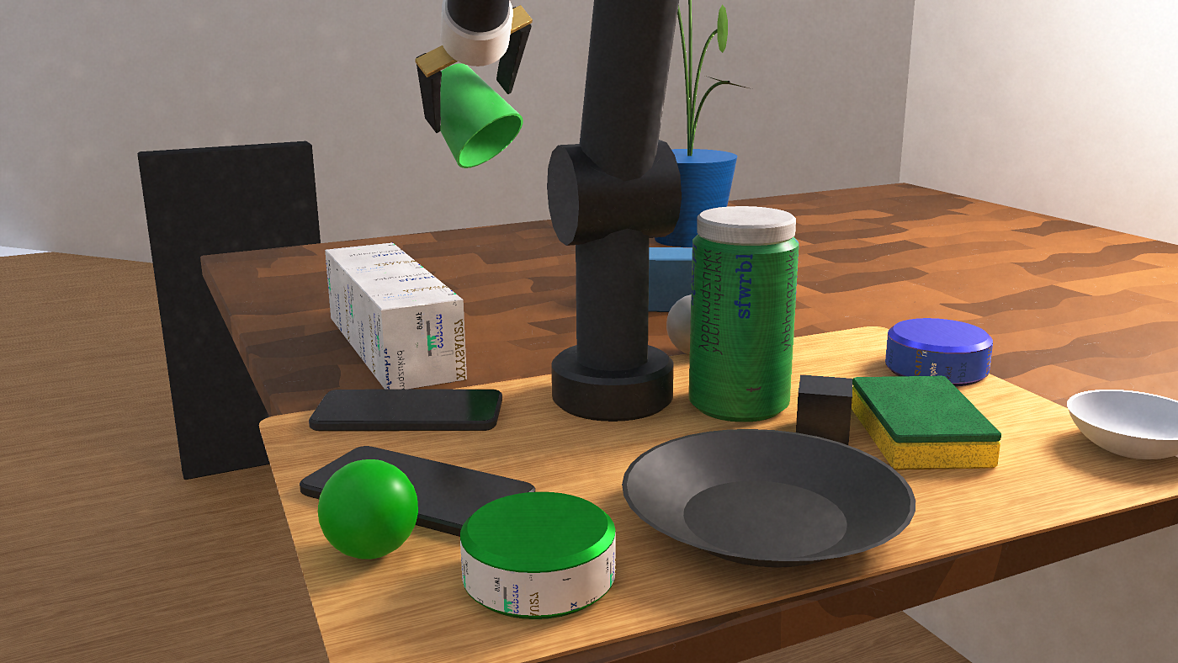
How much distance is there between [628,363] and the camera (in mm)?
802

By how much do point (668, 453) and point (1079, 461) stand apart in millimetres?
289

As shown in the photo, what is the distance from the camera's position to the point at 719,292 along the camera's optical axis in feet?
2.503

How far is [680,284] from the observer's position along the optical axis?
106.1cm

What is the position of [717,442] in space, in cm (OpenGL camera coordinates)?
(8.7, -7.5, -70.9)

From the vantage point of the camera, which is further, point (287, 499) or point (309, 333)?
point (309, 333)

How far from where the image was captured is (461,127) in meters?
1.149

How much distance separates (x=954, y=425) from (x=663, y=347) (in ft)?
1.026

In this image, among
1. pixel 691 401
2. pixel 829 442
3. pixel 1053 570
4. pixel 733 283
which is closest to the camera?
pixel 829 442

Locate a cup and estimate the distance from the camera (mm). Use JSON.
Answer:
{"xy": [472, 114], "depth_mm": 1146}

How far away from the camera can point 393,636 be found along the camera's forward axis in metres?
0.533

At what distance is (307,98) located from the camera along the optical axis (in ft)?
12.885

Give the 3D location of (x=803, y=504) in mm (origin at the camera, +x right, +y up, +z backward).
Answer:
(135, -109, -658)

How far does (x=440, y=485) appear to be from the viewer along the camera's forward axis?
678mm

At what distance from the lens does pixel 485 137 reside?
1227 millimetres

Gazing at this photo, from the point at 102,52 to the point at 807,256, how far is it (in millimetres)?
3832

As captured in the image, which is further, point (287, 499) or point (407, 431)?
point (407, 431)

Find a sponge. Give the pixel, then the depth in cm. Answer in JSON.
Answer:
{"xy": [925, 423], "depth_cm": 72.2}

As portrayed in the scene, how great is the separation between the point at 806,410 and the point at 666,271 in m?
0.338
